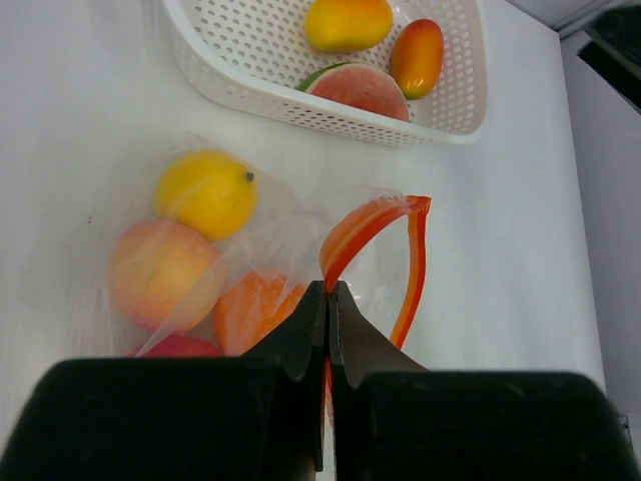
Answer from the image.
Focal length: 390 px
> Guess the length of the orange-red fruit at (x=417, y=52). Measure in inches. Tell me briefly.
It measures roughly 3.6 in.
> Which one's nearer, the orange-red fruit at (x=417, y=52) or the white basket? Tell me briefly.
Going with the white basket.
> Give your best guess for how wide the orange-red fruit at (x=417, y=52) is. Measure in inches. Tell me briefly.
Probably around 2.3 in.
